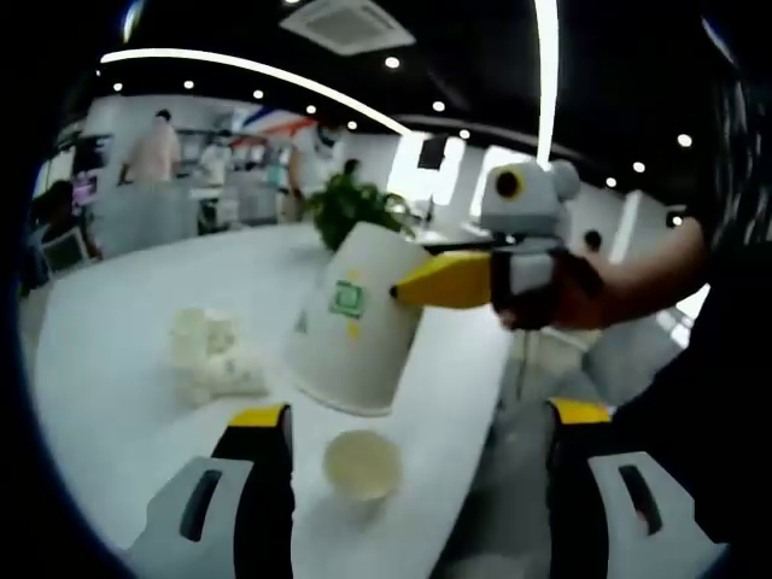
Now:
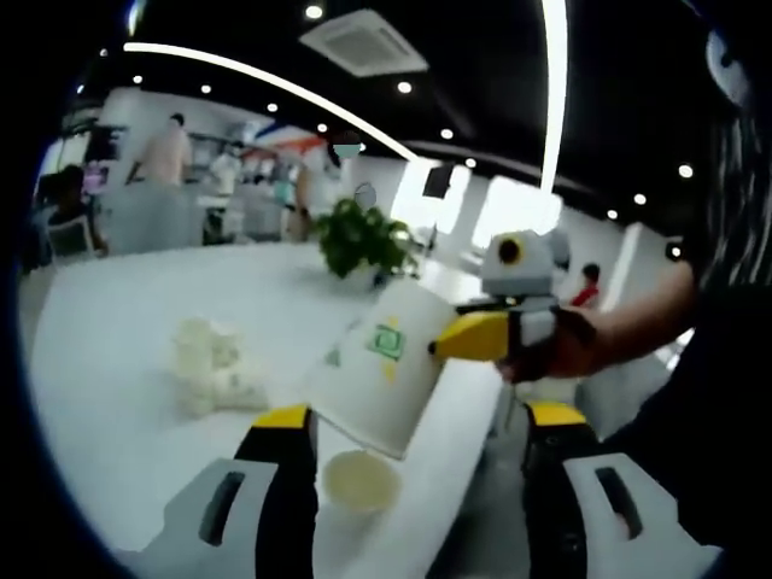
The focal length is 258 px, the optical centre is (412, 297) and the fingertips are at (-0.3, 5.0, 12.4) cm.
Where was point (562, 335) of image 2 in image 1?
[565, 283]
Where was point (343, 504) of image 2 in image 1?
[344, 492]
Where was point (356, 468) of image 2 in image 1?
[358, 449]
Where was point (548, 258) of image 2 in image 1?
[551, 194]
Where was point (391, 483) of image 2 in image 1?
[396, 462]
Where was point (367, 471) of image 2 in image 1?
[370, 450]
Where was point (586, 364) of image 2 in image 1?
[595, 318]
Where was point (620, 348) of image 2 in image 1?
[633, 301]
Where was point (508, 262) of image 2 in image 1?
[507, 196]
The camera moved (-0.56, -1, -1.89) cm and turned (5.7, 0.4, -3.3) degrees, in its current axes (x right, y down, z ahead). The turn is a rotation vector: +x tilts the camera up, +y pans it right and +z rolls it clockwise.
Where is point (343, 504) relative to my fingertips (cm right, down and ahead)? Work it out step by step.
Same point in image 1: (344, 492)
Lens distortion: too large to triangulate
Estimated depth ≈ 15.5 cm
Right of the camera ≈ -5.8 cm
Down from the camera ≈ 17.1 cm
From the fingertips = (right, down, depth) − fingertips = (-5.8, 17.1, 15.5) − (-0.3, 5.0, 12.4) = (-5.5, 12.1, 3.1) cm
Between the fingers? no
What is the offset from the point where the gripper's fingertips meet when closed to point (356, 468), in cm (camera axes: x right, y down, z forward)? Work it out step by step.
Same point in image 1: (358, 449)
Lens distortion: large, but it mostly cancels out here
With the camera's turn undone = (358, 449) rotated by (-5.7, -0.4, 3.3) degrees = (342, 482)
Disparity in x = 342 − 356 = -14 px
Pixels from centre = 342 − 412 = -70 px
Depth = (focal length × move right − pixels from centre × move ahead) ÷ disparity = (258 × (-0.56) − (-70) × (-1.89)) ÷ (-14) = (-144.48 − 132.3) ÷ (-14) = -276.78 ÷ (-14) = 19.8 cm
Right of the camera ≈ -5.3 cm
Down from the camera ≈ 16.0 cm
From the fingertips = (right, down, depth) − fingertips = (-5.3, 16.0, 19.8) − (-0.3, 5.0, 12.4) = (-5.0, 11.0, 7.4) cm
Between the fingers? no
